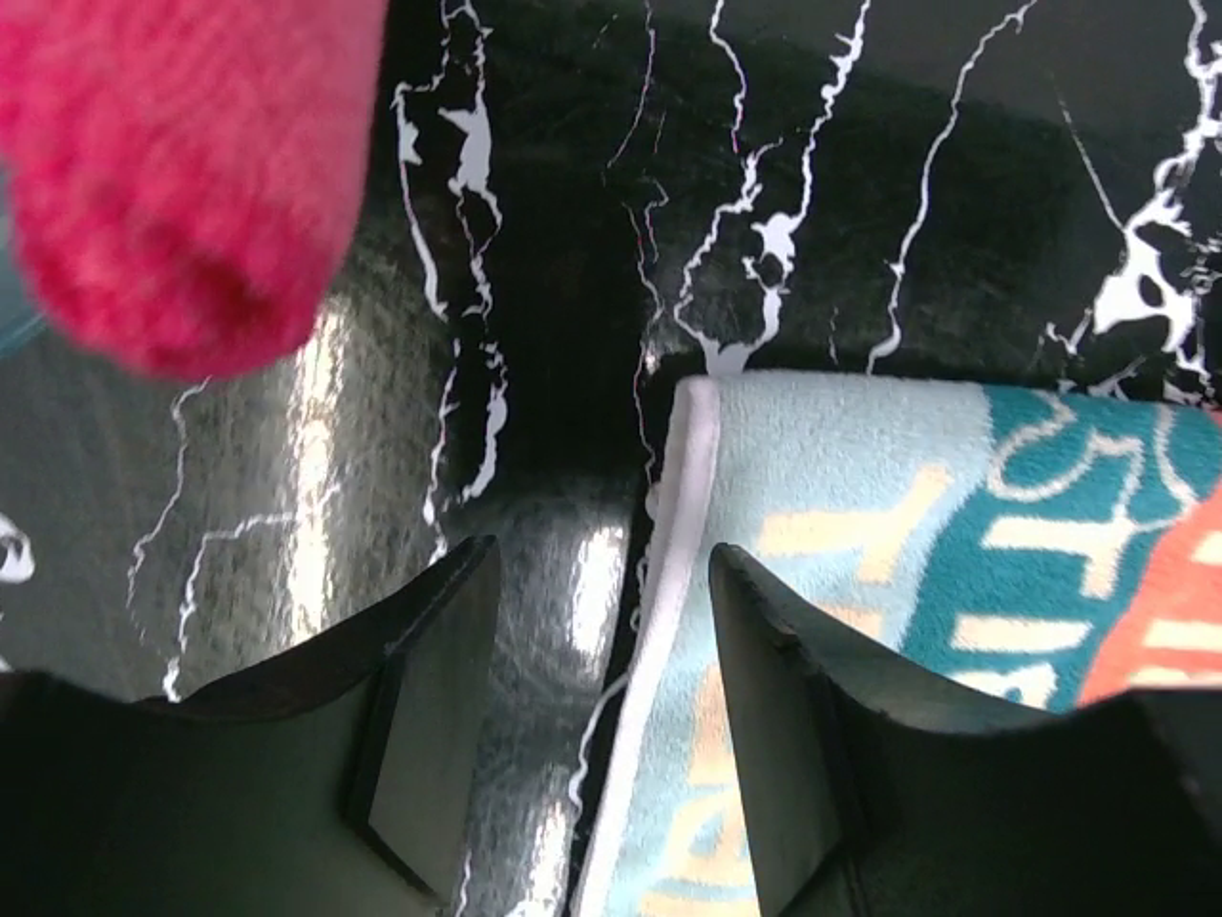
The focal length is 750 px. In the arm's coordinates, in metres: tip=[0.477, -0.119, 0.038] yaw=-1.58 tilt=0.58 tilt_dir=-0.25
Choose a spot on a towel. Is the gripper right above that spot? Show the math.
Towel: pixel (1024, 539)
Spot straight below the gripper: (588, 516)
Offset right in the picture ~ 0.104 m
Offset up in the picture ~ -0.005 m
Picture right, in the arm's axes = (cos(yaw), sin(yaw)) = (cos(-1.58), sin(-1.58)) = (-0.009, -1.000)
Picture up, in the arm's axes = (-sin(yaw), cos(yaw)) = (1.000, -0.009)
Move = offset right * picture right + offset up * picture up = 0.104 * (-0.009, -1.000) + (-0.005) * (1.000, -0.009) = (-0.006, -0.104) m
New position = tip + move = (0.477, -0.119) + (-0.006, -0.104) = (0.471, -0.223) m
Length of the move = sqrt((-0.006)**2 + (-0.104)**2) = 0.104 m
Lined up (within 0.02 m)? 0.104 >= 0.02, so no
